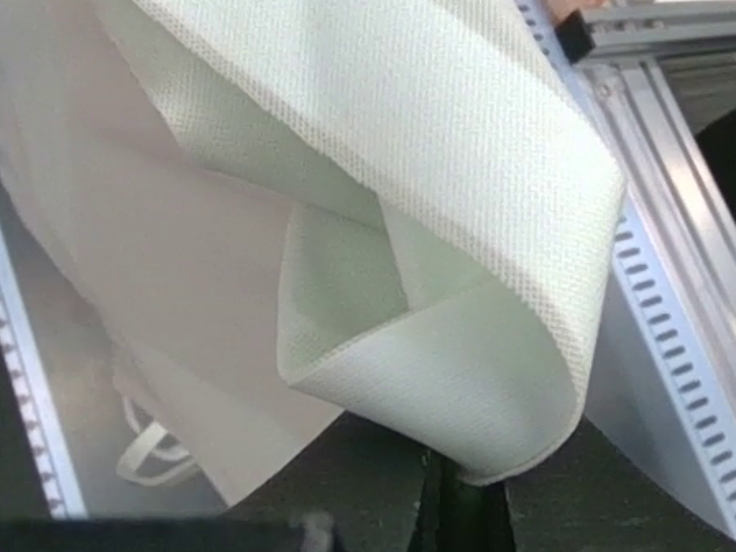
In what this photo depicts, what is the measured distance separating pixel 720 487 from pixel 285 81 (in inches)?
23.49

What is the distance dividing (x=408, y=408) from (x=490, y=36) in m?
0.03

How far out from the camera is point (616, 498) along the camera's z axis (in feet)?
0.27

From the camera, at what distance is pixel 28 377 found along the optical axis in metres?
0.46

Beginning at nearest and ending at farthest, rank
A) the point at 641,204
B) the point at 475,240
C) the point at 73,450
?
the point at 475,240, the point at 73,450, the point at 641,204

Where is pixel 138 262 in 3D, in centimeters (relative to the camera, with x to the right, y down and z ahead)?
(-3.1, -0.2, 15.0)

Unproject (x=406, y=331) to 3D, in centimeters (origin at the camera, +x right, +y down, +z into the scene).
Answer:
(0.3, 0.4, 8.9)

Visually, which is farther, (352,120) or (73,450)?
(73,450)

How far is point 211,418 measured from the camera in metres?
0.15

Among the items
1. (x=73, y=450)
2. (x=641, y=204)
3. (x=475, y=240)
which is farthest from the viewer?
(x=641, y=204)

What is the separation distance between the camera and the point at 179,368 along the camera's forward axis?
0.15 m

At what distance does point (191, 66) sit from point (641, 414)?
55.8 centimetres

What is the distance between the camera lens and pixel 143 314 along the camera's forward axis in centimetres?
15.3

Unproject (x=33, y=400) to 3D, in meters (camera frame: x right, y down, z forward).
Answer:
(-0.135, 0.050, 0.458)

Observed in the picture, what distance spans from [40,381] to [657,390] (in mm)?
349

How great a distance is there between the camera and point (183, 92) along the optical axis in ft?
0.32

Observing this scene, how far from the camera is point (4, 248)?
47.5 cm

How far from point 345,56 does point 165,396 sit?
0.09 m

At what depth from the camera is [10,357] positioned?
1.505 feet

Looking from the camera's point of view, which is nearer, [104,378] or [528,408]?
[528,408]

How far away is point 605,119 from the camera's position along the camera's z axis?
686 millimetres

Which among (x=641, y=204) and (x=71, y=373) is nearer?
(x=71, y=373)
